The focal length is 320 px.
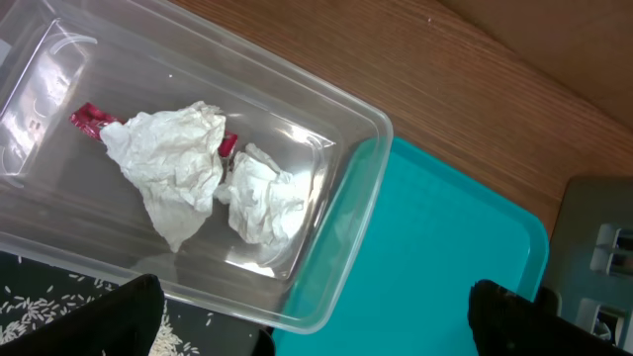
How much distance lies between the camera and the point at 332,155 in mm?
354

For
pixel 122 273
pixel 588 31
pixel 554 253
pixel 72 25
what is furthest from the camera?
pixel 554 253

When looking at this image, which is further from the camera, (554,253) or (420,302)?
(554,253)

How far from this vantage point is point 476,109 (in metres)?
0.420

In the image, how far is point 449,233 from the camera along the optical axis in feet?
1.309

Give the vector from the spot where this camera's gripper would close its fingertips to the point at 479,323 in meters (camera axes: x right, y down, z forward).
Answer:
(0.047, 0.008, -0.005)

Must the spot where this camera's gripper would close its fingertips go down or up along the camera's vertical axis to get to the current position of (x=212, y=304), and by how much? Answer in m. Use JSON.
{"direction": "down", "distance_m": 0.056}

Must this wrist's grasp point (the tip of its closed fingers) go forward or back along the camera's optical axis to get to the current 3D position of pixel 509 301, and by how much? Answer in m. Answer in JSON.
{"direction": "back", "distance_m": 0.018}

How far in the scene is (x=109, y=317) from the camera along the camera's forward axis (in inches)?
2.81

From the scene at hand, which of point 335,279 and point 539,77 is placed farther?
point 539,77

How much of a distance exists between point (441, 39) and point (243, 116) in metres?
0.273

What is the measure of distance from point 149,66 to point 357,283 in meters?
0.311

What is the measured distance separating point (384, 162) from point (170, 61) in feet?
0.743

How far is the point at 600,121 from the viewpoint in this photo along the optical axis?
482 mm

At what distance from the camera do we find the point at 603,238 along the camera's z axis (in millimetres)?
384

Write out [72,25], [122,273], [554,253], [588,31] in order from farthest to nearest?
[554,253]
[588,31]
[72,25]
[122,273]

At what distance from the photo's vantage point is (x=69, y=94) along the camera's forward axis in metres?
0.289

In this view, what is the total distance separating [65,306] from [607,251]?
22.72 inches

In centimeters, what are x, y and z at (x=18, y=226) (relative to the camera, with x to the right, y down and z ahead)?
(-26.1, 4.2, 27.8)

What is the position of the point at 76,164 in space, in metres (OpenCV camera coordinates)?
(-0.219, -0.012, 0.290)

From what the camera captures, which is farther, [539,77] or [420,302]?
[539,77]

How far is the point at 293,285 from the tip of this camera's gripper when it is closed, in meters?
0.256

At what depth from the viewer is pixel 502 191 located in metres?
0.427

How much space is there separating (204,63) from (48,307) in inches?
10.27

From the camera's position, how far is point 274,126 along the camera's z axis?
0.339m

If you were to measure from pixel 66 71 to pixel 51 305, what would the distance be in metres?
0.209

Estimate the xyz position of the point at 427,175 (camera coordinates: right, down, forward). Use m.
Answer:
(0.135, -0.003, 0.392)
